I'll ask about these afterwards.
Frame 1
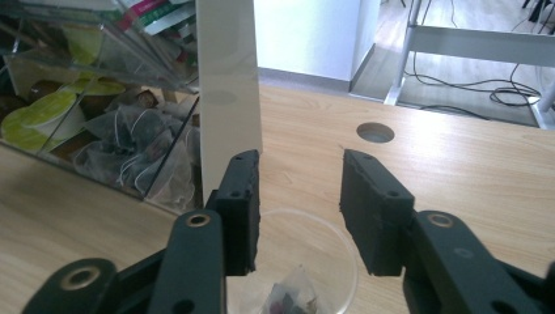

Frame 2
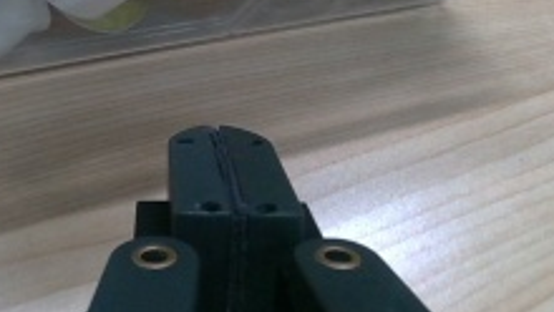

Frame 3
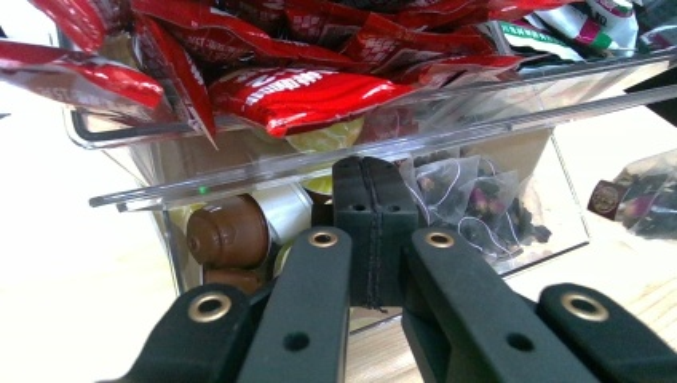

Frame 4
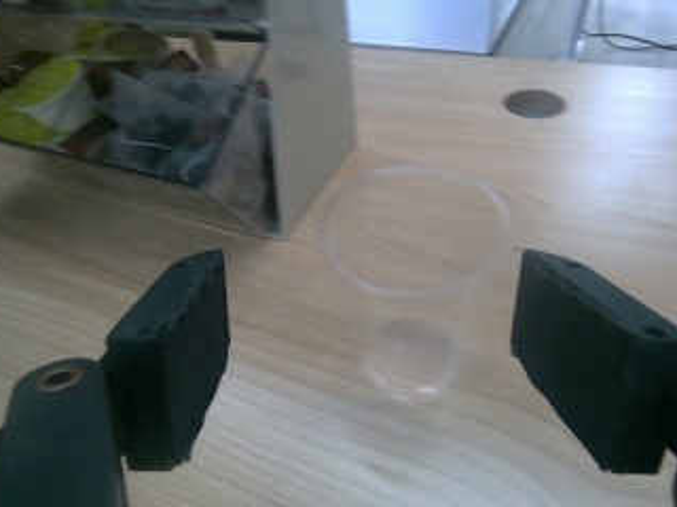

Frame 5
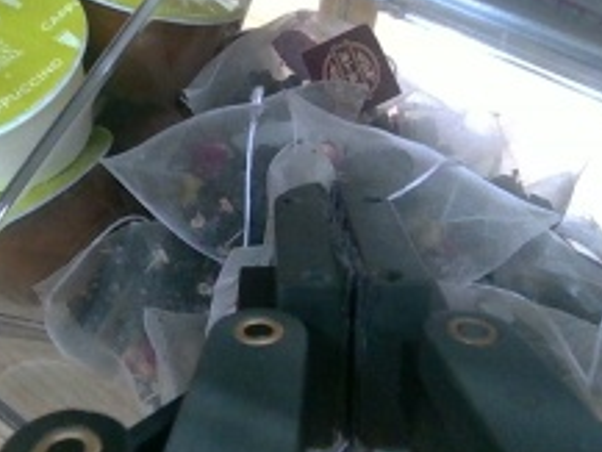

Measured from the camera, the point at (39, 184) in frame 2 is 17.3 cm away.
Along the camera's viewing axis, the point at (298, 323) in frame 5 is 7.3 cm out.
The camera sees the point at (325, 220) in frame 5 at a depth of 9.5 cm.
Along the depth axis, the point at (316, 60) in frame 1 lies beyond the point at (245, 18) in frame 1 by 160.8 cm.
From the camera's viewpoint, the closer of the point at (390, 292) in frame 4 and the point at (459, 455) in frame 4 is the point at (390, 292) in frame 4.
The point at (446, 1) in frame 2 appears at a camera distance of 29.7 cm.
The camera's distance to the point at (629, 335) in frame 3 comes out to 5.2 cm.
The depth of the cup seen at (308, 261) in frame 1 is 24.4 cm.
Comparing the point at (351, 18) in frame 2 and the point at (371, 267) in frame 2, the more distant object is the point at (351, 18) in frame 2.
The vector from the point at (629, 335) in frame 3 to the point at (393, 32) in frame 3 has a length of 7.2 cm.
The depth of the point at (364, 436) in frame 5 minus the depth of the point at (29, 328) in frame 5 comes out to -4.3 cm.
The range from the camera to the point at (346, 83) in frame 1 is 181.9 cm.
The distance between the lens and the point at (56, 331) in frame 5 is 13.0 cm.
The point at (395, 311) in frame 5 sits 8.0 cm from the camera.
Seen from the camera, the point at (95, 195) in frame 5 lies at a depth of 13.7 cm.
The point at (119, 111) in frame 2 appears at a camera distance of 20.1 cm.
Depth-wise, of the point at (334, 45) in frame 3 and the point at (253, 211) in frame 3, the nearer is the point at (334, 45) in frame 3.
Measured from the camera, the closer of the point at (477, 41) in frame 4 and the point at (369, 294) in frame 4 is the point at (369, 294) in frame 4.
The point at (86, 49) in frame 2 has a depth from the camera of 19.8 cm.
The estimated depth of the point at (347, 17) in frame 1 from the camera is 163.6 cm.
